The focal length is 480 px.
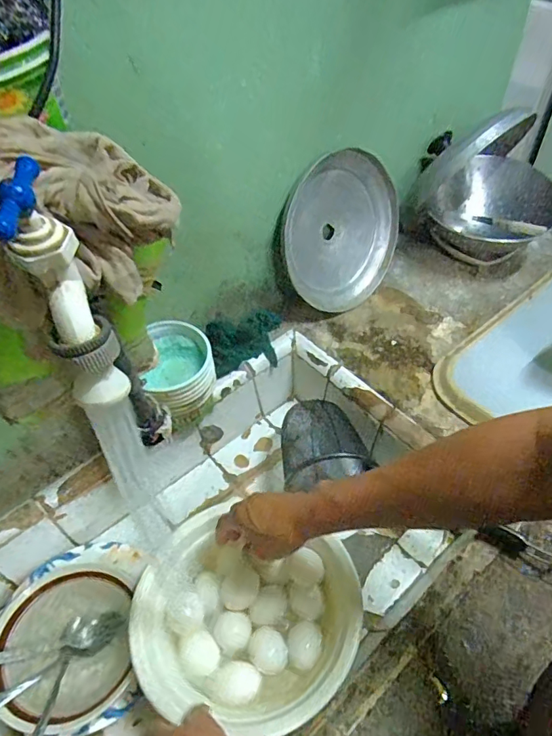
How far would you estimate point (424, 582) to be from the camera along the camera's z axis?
0.60m

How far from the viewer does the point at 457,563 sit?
1.746ft

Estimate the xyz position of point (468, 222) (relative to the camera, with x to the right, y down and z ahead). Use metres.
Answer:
(0.345, -0.257, 0.856)

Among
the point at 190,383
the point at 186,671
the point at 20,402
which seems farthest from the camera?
the point at 190,383

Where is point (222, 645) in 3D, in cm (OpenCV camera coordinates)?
(-6.1, 32.5, 54.3)

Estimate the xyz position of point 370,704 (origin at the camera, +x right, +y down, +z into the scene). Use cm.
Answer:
(9.3, 33.0, 44.0)

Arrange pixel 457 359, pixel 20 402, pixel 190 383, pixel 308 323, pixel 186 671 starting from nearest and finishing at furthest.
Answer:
pixel 20 402 → pixel 186 671 → pixel 190 383 → pixel 457 359 → pixel 308 323

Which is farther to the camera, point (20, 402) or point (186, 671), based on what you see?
point (186, 671)

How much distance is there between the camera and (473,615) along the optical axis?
482mm

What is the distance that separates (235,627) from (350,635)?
137mm

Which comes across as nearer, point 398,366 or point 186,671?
point 186,671

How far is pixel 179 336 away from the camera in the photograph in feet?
2.18

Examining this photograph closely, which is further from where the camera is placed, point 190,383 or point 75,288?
point 190,383

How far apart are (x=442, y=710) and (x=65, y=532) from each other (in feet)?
1.66

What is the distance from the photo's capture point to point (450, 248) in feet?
2.82

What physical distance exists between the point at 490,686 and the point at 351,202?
66.8 cm

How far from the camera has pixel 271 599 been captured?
1.905 feet

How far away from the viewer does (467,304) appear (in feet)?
2.62

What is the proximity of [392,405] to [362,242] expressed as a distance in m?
0.29

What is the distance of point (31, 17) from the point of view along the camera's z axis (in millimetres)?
341

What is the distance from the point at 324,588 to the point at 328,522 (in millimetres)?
168

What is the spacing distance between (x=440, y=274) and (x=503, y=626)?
1.908 ft

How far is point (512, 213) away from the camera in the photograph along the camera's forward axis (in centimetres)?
86.4
